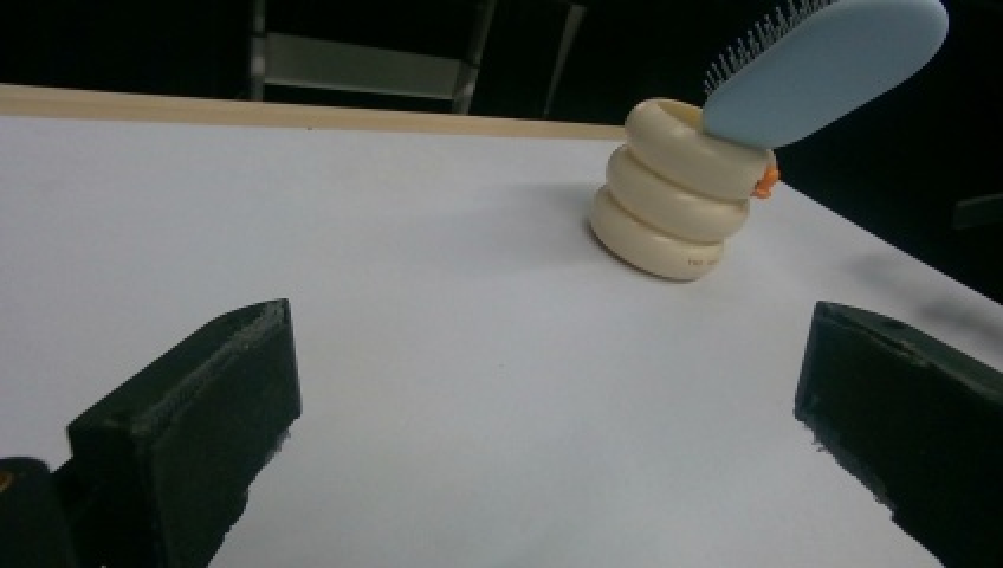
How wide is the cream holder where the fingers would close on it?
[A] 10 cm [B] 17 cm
A
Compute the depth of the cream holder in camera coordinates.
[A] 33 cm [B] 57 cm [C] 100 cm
A
